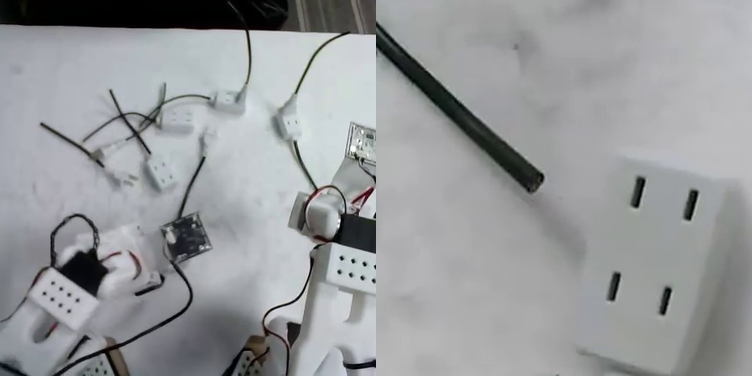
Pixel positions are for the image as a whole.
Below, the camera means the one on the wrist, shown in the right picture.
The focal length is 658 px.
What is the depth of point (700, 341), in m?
0.146
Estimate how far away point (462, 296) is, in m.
0.158
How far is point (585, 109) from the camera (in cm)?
14.6
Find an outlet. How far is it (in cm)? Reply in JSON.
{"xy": [657, 281], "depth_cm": 14.3}
